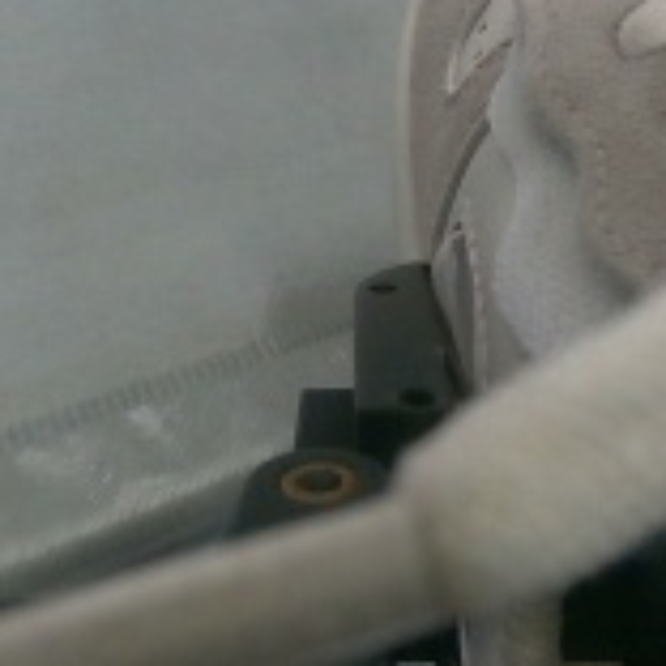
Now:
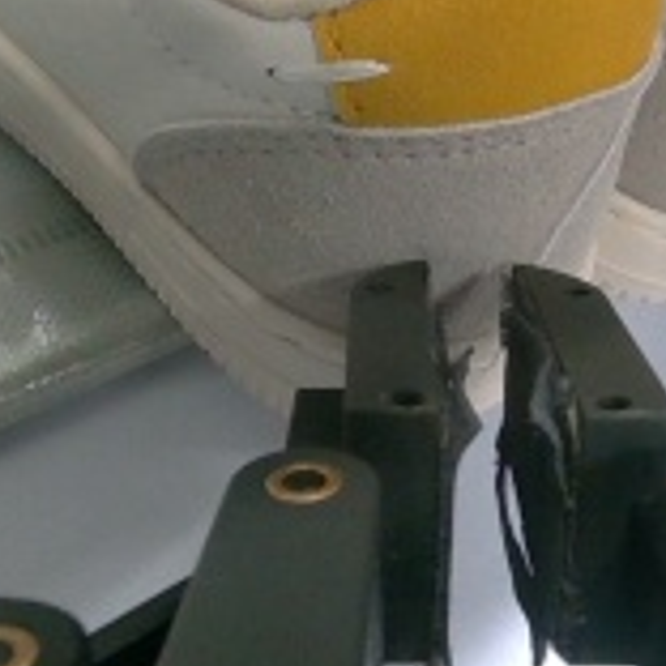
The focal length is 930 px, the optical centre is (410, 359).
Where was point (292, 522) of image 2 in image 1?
on the gripper
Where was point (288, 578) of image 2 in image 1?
on the gripper
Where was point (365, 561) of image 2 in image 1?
on the gripper
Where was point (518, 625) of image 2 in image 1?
out of view
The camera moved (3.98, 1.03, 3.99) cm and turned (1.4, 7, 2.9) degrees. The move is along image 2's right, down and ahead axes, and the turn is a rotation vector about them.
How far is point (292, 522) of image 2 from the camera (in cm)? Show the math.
Same point in image 1: it moves with the camera, so can't triangulate
Depth by eye ≈ 6.9 cm
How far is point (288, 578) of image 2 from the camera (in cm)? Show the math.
Same point in image 1: it moves with the camera, so can't triangulate
Depth by eye ≈ 6.3 cm
